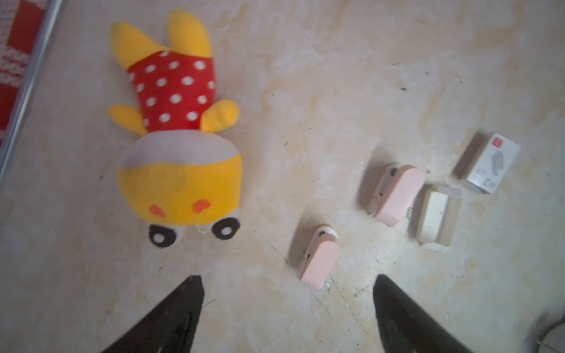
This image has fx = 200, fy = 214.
Mirror this picture across its horizontal midline: is the toy now right or left of centre? -> Left
Hooking the white box at (493, 161) and towing it leftward across the picture would take it which way, away from the centre or toward the centre? -> Toward the centre
